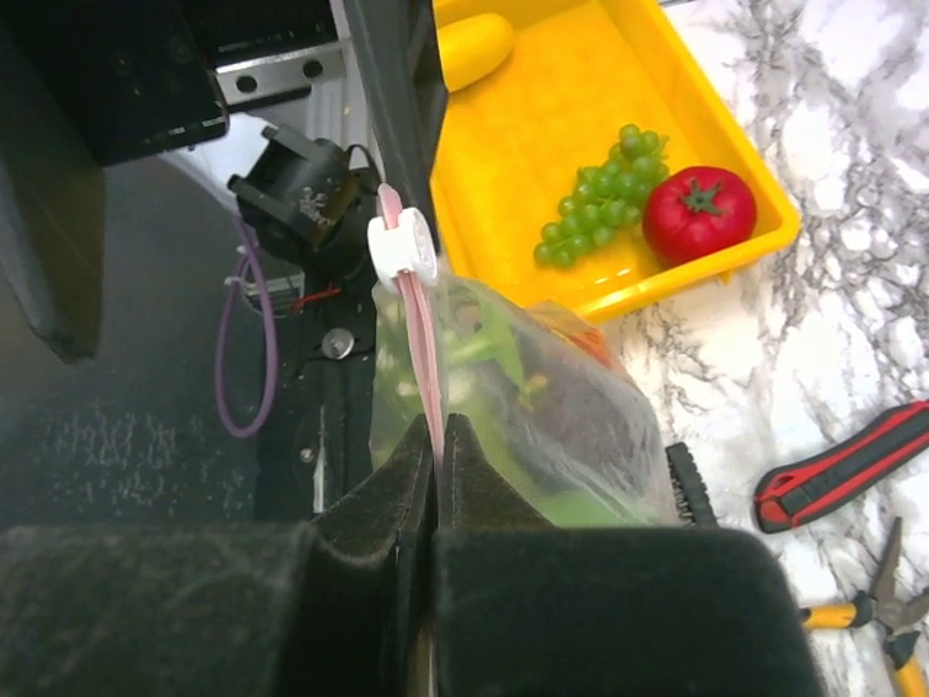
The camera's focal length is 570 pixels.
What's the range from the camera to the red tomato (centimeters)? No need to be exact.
41
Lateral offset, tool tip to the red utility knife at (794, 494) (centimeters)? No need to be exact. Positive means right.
23
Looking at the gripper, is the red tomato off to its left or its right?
right
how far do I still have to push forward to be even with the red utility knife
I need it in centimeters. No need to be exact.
9
